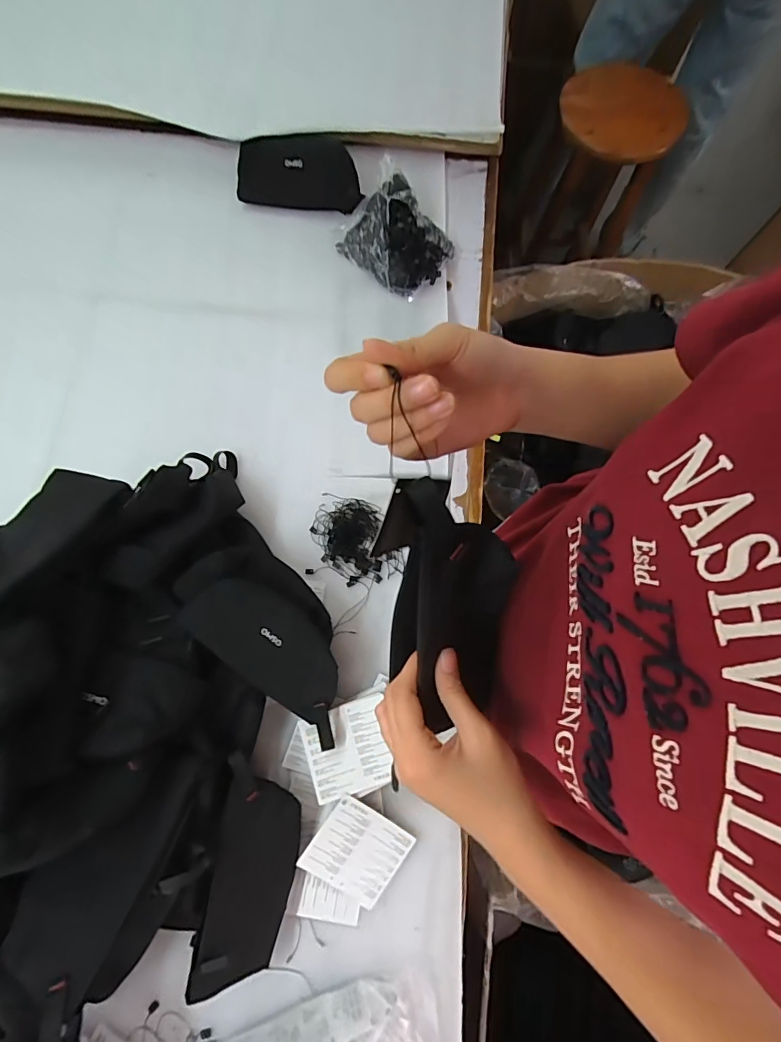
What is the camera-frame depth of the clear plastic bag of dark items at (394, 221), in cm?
67.4
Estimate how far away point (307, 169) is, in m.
0.678
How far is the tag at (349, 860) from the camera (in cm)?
49.7
